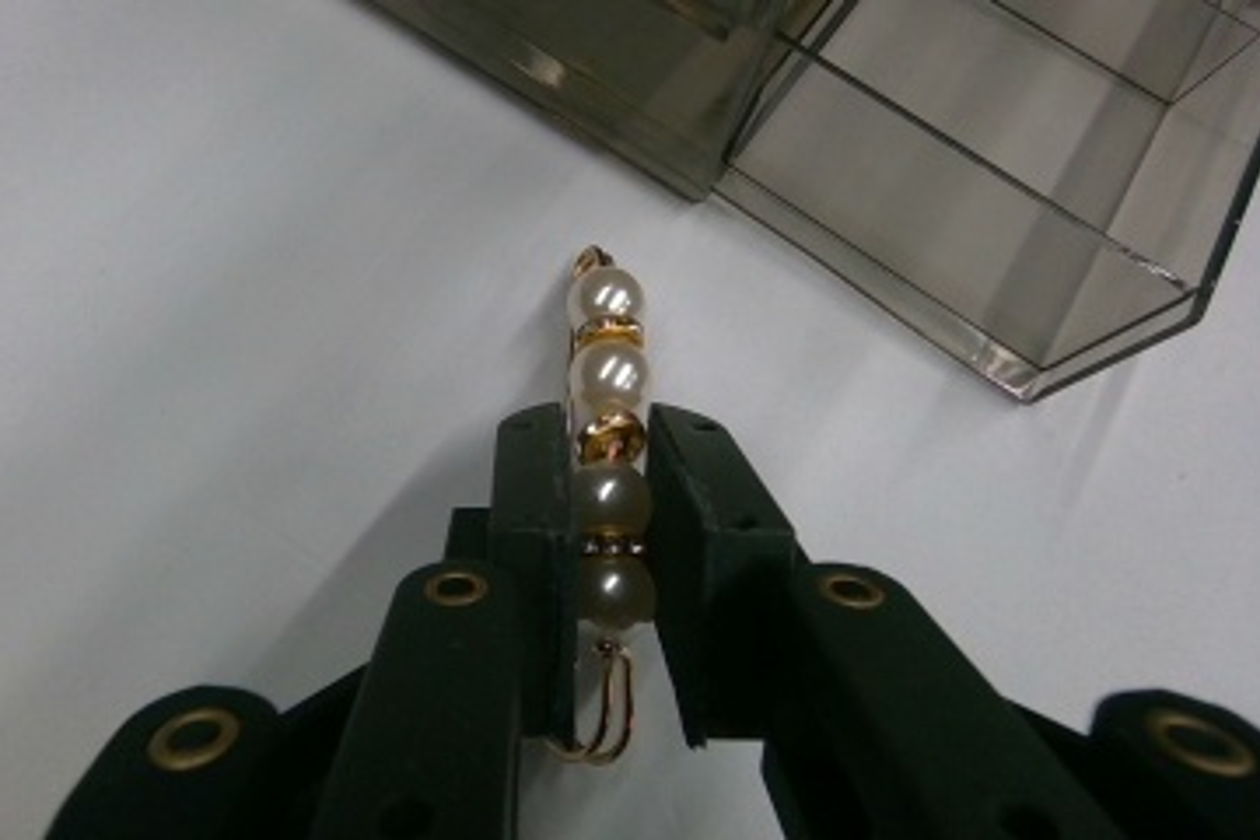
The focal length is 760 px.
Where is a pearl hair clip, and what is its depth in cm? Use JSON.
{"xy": [607, 491], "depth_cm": 9.1}
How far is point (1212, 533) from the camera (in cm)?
12.2
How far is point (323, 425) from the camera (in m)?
0.117
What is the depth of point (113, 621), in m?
0.106
